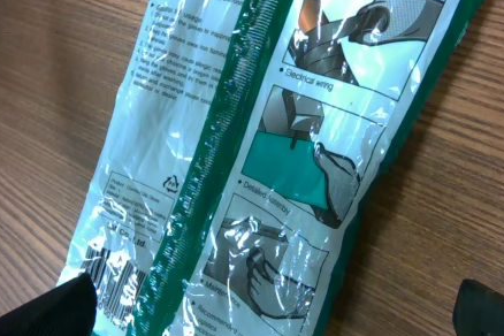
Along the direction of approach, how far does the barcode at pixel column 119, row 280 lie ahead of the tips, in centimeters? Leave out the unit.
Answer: 6.3
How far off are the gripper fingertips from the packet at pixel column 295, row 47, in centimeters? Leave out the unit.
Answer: 9.1
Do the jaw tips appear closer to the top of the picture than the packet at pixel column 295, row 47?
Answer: no
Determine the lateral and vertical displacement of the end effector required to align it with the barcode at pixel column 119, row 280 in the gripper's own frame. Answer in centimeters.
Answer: left: 7.4, then down: 5.3
